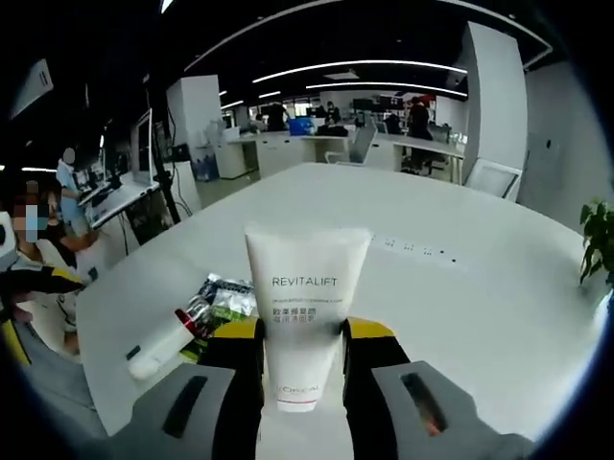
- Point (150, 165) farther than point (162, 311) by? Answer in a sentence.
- Seen from the camera, point (150, 165) lies further off than point (162, 311) by about 20.1 cm.
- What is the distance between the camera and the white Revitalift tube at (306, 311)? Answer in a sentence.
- The distance between the camera and the white Revitalift tube at (306, 311) comes out to 10.3 cm.
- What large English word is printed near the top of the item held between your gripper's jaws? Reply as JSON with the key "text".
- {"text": "REVITALIFT"}
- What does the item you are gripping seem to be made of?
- Soft plastic
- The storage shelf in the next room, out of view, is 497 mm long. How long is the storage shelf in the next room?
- 497 mm
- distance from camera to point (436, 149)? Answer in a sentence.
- Seen from the camera, point (436, 149) lies at a depth of 175.3 cm.
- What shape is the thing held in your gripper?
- It is a flattened tube that is wide at the top and tapers towards the bottom.
